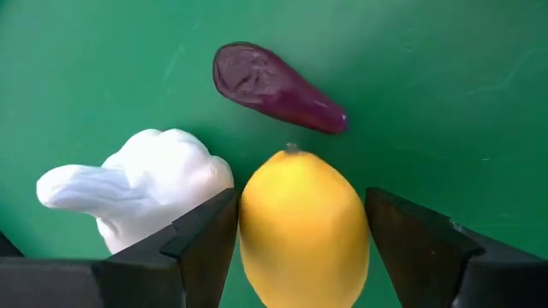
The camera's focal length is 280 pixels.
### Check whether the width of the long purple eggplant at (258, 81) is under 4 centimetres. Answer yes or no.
yes

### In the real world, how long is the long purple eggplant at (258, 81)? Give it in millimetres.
about 55 millimetres

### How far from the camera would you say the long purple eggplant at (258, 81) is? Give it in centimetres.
about 10.3 centimetres

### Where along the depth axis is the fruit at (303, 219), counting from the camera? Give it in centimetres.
about 9.1 centimetres

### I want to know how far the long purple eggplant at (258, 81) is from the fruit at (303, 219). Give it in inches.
about 2.0 inches

